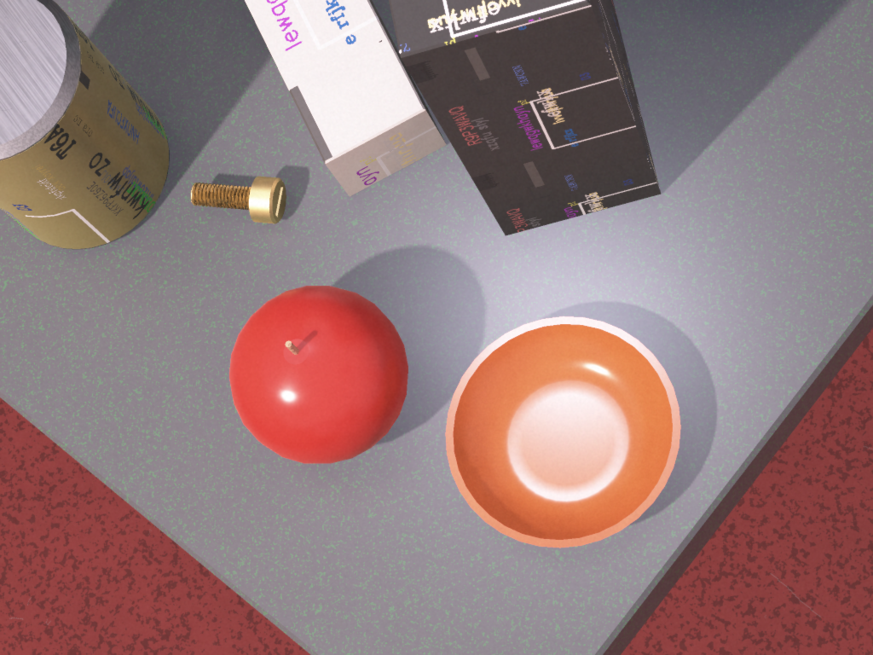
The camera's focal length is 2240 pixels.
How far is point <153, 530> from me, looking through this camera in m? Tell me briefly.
About 1.567m.
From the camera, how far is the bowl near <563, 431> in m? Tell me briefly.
Roughly 0.872m.
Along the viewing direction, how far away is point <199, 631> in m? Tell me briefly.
1.538m, roughly.
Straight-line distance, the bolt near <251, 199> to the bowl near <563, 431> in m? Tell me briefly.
Roughly 0.162m.
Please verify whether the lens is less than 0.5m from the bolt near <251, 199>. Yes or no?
no
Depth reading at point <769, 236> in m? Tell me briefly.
0.881m or so.
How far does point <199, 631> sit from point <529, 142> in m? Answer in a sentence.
The distance is about 0.792m.
